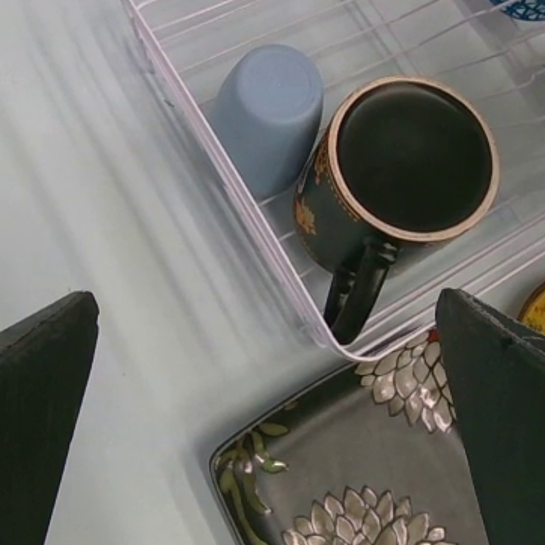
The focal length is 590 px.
What's the sideways correction so the jaws line up with the black square floral plate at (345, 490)? Reply in plain English. -> Best guess: 2.0 inches to the right.
Relative to the gripper, how far over to the left or right is the mug at (402, 176)? Reply in plain English. -> For the mug at (402, 176): 3.0 inches to the right.
fingertips to the pale blue cup, forward component along the gripper's pointing direction only? Reply in plain English. -> Roughly 7.1 inches ahead of the tips.
Would a 8 inches advance of the TCP along its approach vector fall short of the mug at (402, 176)? True or false? -> false
What is the remaining forward travel for the fingers to reach the black square floral plate? Reply in plain English. -> 1.4 inches forward.
